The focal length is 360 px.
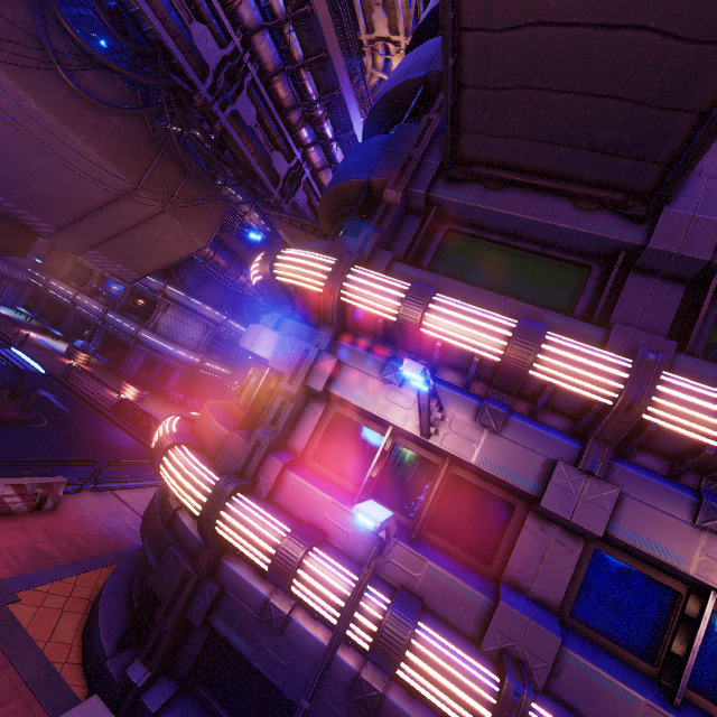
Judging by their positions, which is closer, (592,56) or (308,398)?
(592,56)

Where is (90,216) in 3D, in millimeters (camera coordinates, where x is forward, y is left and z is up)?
(15195, 11373, 6007)

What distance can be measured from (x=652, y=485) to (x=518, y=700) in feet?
11.2

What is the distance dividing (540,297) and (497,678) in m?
6.20

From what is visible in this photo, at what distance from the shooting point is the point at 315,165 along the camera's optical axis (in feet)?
61.2

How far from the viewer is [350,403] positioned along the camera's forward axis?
700 centimetres

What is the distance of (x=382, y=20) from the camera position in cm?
1695

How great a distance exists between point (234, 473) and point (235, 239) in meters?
18.9

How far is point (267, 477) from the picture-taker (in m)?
6.80

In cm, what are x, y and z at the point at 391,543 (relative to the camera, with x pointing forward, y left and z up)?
(603, -56, -312)

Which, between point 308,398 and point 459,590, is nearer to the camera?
point 459,590

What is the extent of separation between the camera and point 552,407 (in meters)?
5.95

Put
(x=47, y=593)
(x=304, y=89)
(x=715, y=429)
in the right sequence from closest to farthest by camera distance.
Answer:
1. (x=715, y=429)
2. (x=47, y=593)
3. (x=304, y=89)

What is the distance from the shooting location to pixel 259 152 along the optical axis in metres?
15.6

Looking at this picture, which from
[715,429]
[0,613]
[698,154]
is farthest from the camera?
[0,613]

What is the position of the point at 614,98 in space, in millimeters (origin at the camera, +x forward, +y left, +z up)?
(5199, -3713, 3778)

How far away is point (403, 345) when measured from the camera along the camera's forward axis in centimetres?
679

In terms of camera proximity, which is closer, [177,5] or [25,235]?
[177,5]

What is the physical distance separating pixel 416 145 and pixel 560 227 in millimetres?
3517

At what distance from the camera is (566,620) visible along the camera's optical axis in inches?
219

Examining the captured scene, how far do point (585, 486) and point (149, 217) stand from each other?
1857 centimetres

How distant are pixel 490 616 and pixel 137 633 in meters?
6.98

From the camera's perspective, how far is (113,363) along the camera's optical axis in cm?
3300
